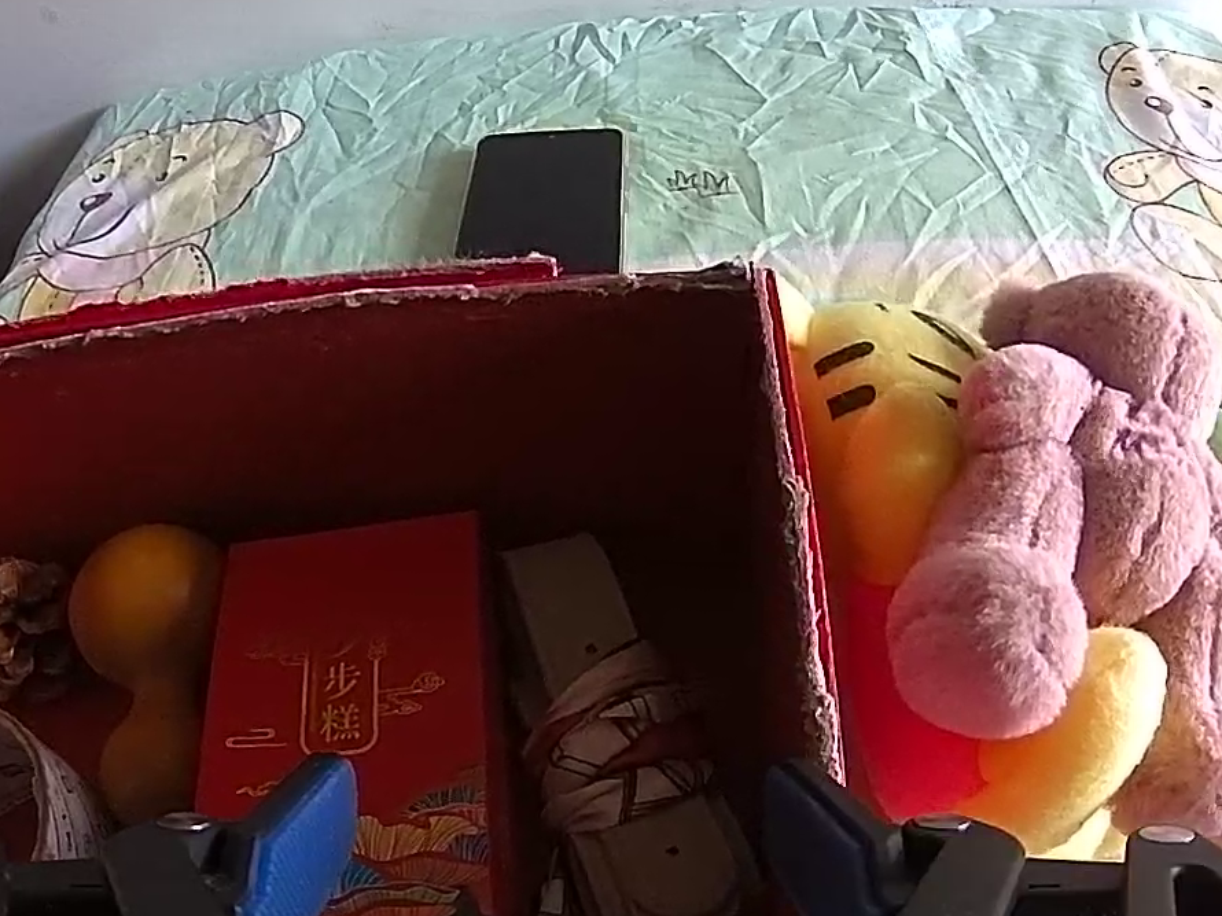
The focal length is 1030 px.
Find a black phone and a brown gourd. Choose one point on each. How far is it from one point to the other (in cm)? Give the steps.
Black phone: at (547, 190), depth ~ 46.3 cm
Brown gourd: at (150, 587), depth ~ 29.6 cm
Difference in the image plane ~ 21.1 cm
Depth difference = 46.3 - 29.6 = 16.7 cm
Straight-line distance = sqrt(difference in the image plane**2 + depth difference**2) = sqrt(21.1**2 + 16.7**2) = 26.9 cm
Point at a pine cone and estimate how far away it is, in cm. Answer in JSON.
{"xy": [13, 611], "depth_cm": 31.2}
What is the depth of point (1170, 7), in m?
0.55
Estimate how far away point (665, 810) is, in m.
0.26
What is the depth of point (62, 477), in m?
0.30
